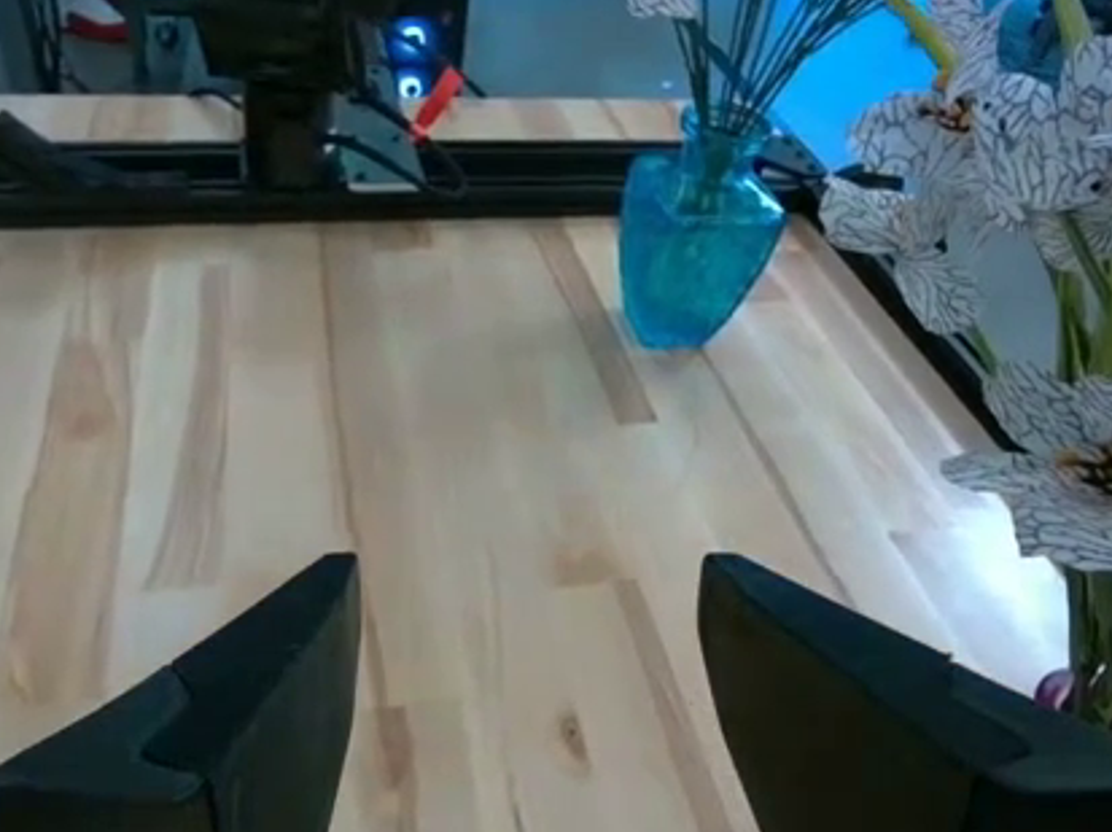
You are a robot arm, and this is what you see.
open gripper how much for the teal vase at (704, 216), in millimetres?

around 83 millimetres

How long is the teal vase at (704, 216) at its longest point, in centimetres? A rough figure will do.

around 12 centimetres

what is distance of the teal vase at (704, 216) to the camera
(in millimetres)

around 441 millimetres

